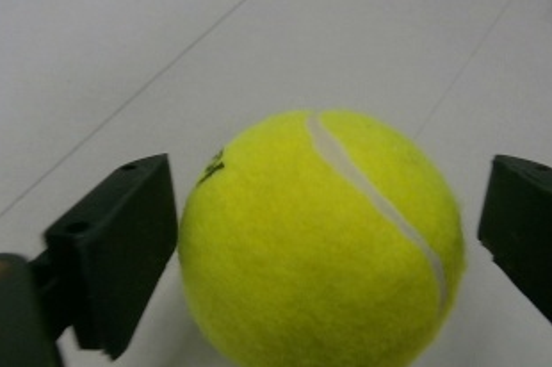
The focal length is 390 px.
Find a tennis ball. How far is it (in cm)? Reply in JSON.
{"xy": [321, 241], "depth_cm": 6.5}
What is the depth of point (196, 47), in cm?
15.1
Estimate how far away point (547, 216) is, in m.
0.076
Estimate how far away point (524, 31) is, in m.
0.183
